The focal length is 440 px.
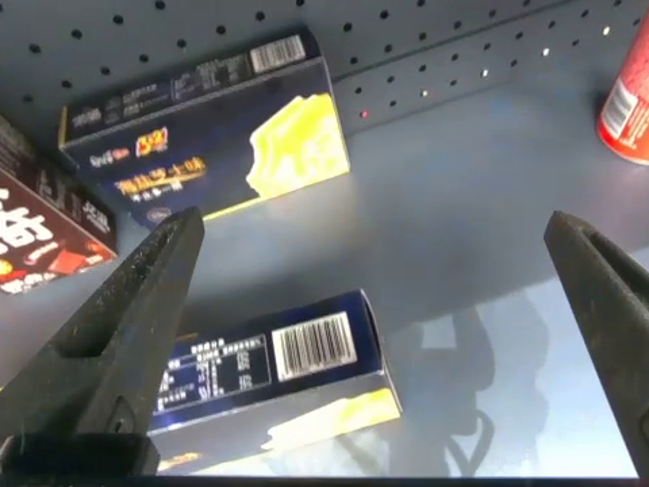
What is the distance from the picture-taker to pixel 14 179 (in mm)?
257

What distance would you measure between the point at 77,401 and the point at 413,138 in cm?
31.0

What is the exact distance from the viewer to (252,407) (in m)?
0.158

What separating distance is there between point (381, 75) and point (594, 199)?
167mm

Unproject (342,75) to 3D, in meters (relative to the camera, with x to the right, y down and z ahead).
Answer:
(0.013, -0.117, 0.310)

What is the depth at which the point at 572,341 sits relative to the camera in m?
0.247

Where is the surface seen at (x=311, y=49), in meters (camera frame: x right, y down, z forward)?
(-0.007, -0.111, 0.256)

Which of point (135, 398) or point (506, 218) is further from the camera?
point (506, 218)

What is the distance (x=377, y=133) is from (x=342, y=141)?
0.178 ft

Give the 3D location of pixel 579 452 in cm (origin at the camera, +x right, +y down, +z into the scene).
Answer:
(13.0, 10.7, 22.0)

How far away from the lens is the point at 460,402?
0.242 m

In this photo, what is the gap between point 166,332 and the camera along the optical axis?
9.7cm

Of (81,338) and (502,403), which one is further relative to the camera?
(502,403)

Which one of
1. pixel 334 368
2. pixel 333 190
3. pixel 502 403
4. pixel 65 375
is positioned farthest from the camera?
pixel 333 190

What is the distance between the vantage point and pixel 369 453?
0.238 meters

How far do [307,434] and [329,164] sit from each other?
0.614 feet

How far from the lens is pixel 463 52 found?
31.6 cm

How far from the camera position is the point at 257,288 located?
301 mm

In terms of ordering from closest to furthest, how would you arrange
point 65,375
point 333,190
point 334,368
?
point 65,375 → point 334,368 → point 333,190

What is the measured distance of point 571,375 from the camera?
23.8 cm

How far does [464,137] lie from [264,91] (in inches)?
6.23

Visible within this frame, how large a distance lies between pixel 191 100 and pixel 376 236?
0.143m

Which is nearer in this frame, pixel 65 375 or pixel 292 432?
pixel 65 375
